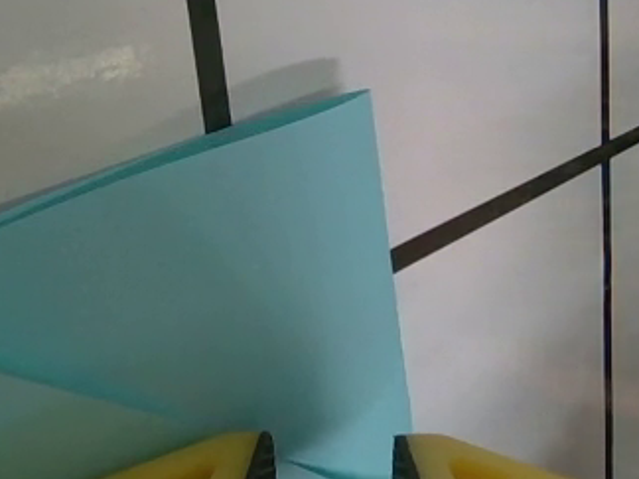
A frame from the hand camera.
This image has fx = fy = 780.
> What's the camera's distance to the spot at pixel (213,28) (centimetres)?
~8.7 cm
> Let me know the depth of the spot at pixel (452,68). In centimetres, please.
~12.0 cm
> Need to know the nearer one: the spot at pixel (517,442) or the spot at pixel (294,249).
the spot at pixel (294,249)
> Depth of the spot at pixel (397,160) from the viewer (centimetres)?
~11.4 cm
